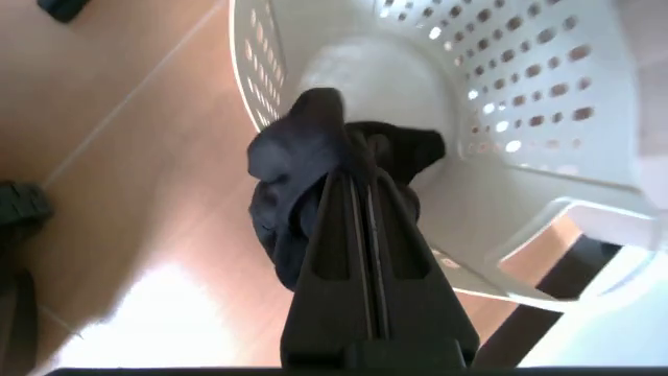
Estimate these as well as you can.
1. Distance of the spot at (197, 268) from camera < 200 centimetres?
yes
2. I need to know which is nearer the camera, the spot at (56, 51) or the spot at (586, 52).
spot at (586, 52)
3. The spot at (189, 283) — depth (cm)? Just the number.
60.9
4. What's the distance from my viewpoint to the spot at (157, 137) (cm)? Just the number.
59.3
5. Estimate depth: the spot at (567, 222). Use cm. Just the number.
67.1
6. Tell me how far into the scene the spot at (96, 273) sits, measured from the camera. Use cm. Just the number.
59.1
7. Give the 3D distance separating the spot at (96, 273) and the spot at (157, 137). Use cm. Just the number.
26.1
